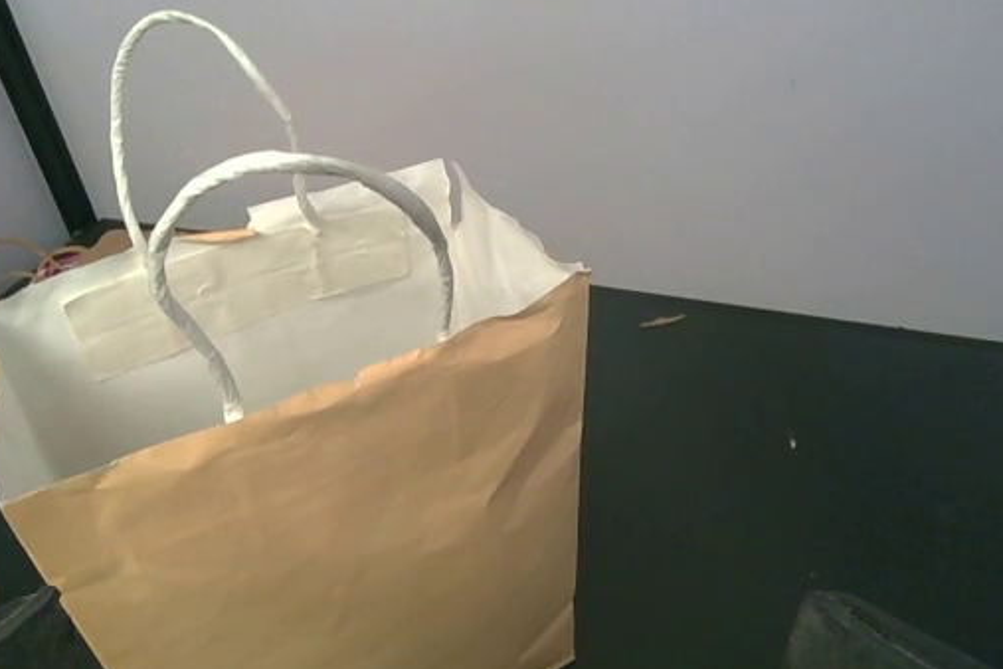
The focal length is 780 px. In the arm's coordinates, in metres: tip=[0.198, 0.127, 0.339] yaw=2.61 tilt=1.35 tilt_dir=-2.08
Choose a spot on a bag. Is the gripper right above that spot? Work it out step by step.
Bag: at (313, 580)
Going straight down, the gripper lands: below the picture
Error right in the picture ≈ -0.057 m
Error up in the picture ≈ 0.116 m
Picture right, in the arm's axes = (cos(yaw), sin(yaw)) = (cos(2.61), sin(2.61)) = (-0.862, 0.507)
Picture up, in the arm's axes = (-sin(yaw), cos(yaw)) = (-0.507, -0.862)
Move = error right × picture right + error up × picture up = -0.057 × (-0.862, 0.507) + 0.116 × (-0.507, -0.862) = (-0.010, -0.129) m
Target = tip + move = (0.198, 0.127) + (-0.010, -0.129) = (0.188, -0.002) m
Length of the move = √((-0.010)² + (-0.129)²) = 0.129 m
Lined up (within 0.02 m)? 0.129 ≥ 0.02, so no
